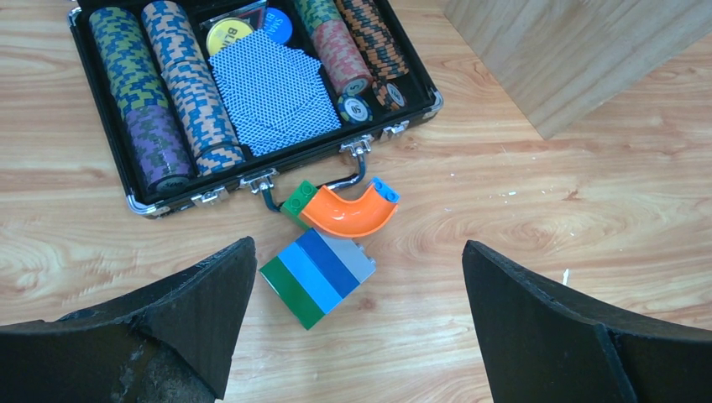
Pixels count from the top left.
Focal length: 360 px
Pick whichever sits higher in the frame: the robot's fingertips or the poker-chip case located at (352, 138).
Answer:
the poker-chip case located at (352, 138)
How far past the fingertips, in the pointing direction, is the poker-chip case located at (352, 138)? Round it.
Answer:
18 cm
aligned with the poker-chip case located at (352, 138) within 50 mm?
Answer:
no
